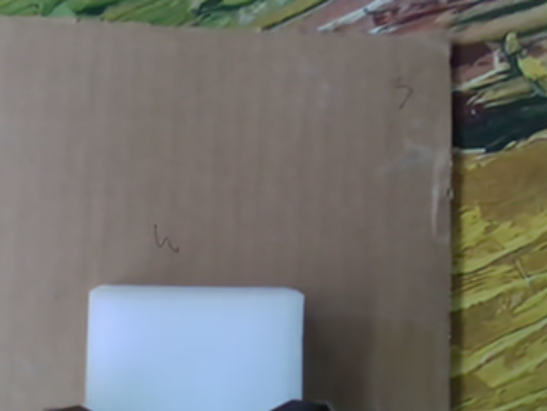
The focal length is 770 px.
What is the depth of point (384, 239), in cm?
28.3
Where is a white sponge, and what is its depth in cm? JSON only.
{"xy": [191, 346], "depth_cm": 24.7}
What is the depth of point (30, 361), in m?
0.279
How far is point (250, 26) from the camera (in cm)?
29.3
